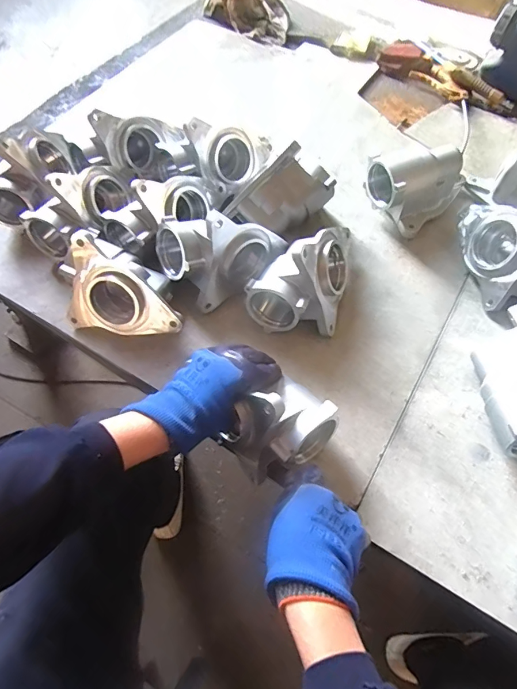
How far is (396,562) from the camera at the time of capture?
817 mm

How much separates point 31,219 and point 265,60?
2.045 ft

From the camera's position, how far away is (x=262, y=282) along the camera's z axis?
537mm

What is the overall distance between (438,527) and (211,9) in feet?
3.700

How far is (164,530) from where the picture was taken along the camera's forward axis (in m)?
0.811

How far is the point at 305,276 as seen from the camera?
521 mm

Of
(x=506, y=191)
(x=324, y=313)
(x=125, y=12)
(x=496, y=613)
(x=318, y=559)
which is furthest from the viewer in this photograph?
(x=125, y=12)

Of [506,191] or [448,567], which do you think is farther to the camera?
[506,191]

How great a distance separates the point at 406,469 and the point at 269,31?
0.949 meters

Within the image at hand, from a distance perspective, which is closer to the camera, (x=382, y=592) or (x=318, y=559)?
(x=318, y=559)

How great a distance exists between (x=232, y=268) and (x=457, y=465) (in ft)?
1.281

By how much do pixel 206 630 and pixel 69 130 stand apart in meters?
0.959

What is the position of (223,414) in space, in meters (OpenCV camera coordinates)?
(-0.036, 0.071, 0.432)

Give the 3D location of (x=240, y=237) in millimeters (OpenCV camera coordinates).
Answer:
(-23, -140, 557)

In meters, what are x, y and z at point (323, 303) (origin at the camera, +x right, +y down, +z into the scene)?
(0.085, -0.053, 0.554)

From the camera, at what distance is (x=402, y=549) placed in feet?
1.473

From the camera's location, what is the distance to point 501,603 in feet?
1.406

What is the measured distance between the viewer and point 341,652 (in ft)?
1.013

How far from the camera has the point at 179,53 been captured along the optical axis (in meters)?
0.890

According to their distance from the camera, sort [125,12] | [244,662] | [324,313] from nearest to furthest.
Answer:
[324,313] → [244,662] → [125,12]

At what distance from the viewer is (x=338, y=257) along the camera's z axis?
1.887 ft

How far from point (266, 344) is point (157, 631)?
23.20 inches

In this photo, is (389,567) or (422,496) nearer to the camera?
(422,496)
